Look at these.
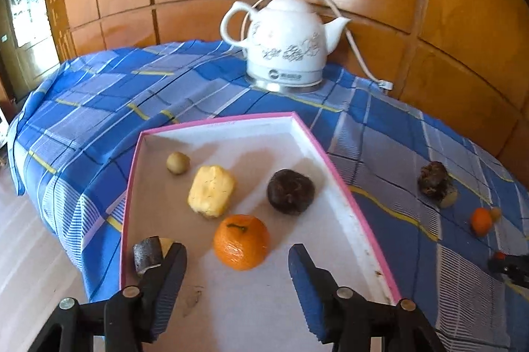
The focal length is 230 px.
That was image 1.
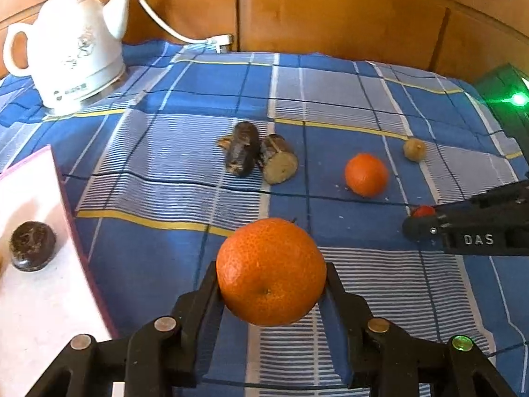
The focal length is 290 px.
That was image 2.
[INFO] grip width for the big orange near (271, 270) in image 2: 0.04 meters
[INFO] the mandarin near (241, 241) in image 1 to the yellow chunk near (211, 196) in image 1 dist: 0.05 meters
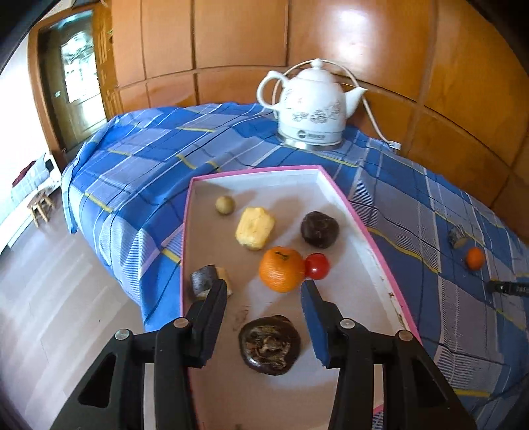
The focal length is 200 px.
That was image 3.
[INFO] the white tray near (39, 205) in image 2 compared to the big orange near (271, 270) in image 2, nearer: the big orange
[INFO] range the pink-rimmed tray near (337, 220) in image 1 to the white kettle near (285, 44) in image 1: 0.28 meters
